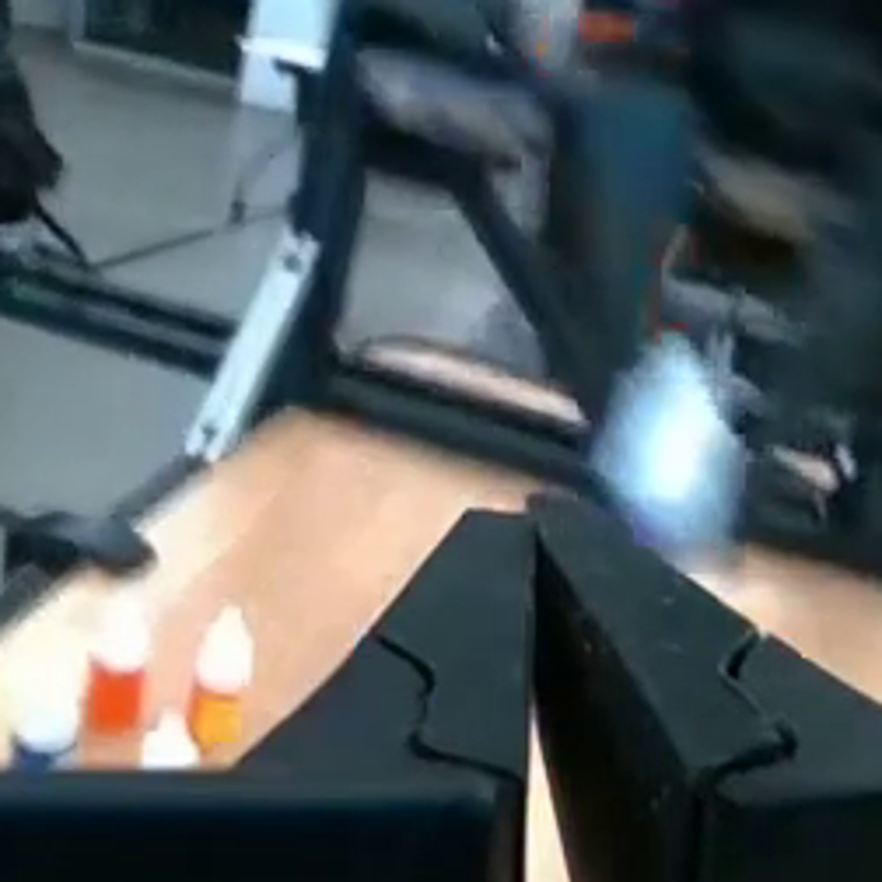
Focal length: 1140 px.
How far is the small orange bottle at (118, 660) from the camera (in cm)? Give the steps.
Physical size ≈ 4.7 cm
Edges: (110, 732), (126, 600)
Size in the image = √((126 − 110)² + (732 − 600)²) = 133 px
Depth = focal length × physical size ÷ size in the image = 1140 × 4.7 ÷ 133 = 40.3 cm
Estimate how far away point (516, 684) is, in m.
0.068
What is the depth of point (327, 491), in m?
0.615
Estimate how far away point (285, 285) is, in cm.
66.9
